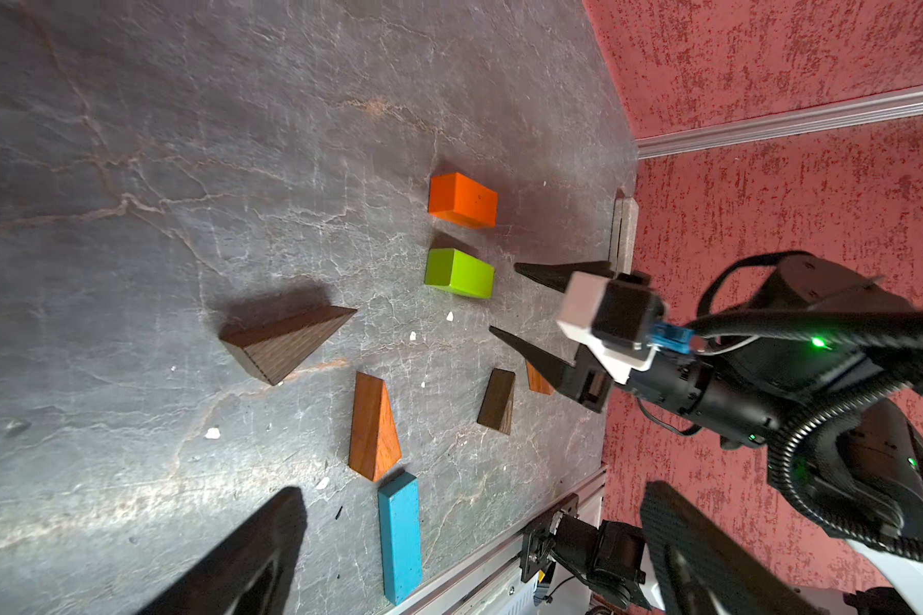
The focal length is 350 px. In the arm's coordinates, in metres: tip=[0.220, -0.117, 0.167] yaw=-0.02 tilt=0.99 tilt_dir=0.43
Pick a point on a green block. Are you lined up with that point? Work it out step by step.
Green block: pixel (459, 274)
Going straight down, the gripper lands at: (240, 386)
Error right in the picture: about 0.150 m
Error up in the picture: about 0.055 m
Picture right, in the arm's axes = (cos(yaw), sin(yaw)) = (cos(-0.02), sin(-0.02)) = (1.000, -0.020)
Picture up, in the arm's axes = (-sin(yaw), cos(yaw)) = (0.020, 1.000)
Move = error right * picture right + error up * picture up = 0.150 * (1.000, -0.020) + 0.055 * (0.020, 1.000) = (0.151, 0.052) m
Target = tip + move = (0.220, -0.117) + (0.151, 0.052) = (0.371, -0.065) m
Length of the move = sqrt(0.151^2 + 0.052^2) = 0.160 m
Lined up (within 0.02 m)? 0.160 >= 0.02, so no
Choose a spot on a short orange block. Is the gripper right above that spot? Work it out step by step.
Short orange block: pixel (462, 201)
Going straight down, the gripper lands at: (240, 386)
Error right in the picture: about 0.154 m
Error up in the picture: about 0.111 m
Picture right, in the arm's axes = (cos(yaw), sin(yaw)) = (cos(-0.02), sin(-0.02)) = (1.000, -0.020)
Picture up, in the arm's axes = (-sin(yaw), cos(yaw)) = (0.020, 1.000)
Move = error right * picture right + error up * picture up = 0.154 * (1.000, -0.020) + 0.111 * (0.020, 1.000) = (0.156, 0.108) m
Target = tip + move = (0.220, -0.117) + (0.156, 0.108) = (0.376, -0.009) m
Length of the move = sqrt(0.156^2 + 0.108^2) = 0.190 m
Lined up (within 0.02 m)? 0.190 >= 0.02, so no
